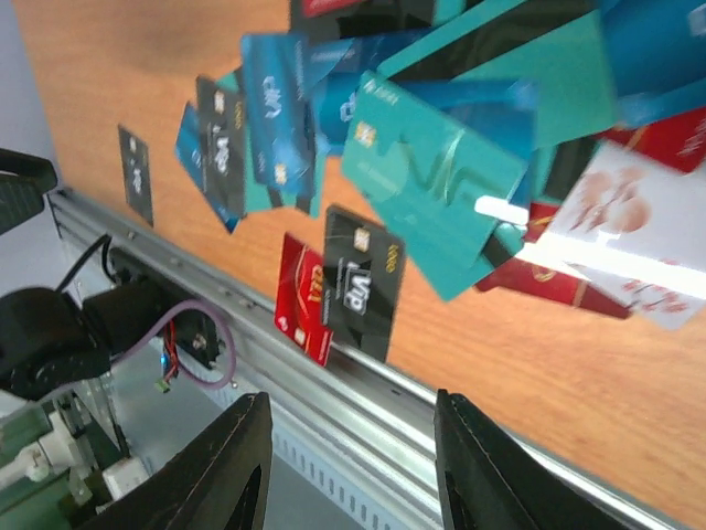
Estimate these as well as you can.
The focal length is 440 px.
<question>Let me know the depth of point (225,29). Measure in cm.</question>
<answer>Around 25.2 centimetres.</answer>
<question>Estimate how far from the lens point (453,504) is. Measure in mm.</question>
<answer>83 millimetres.</answer>
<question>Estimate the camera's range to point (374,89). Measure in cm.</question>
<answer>The camera is 19.3 centimetres from point (374,89).</answer>
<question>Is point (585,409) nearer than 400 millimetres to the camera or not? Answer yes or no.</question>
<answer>yes</answer>
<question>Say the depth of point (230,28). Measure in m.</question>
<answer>The camera is 0.249 metres from point (230,28).</answer>
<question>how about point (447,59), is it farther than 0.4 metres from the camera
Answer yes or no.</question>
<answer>no</answer>
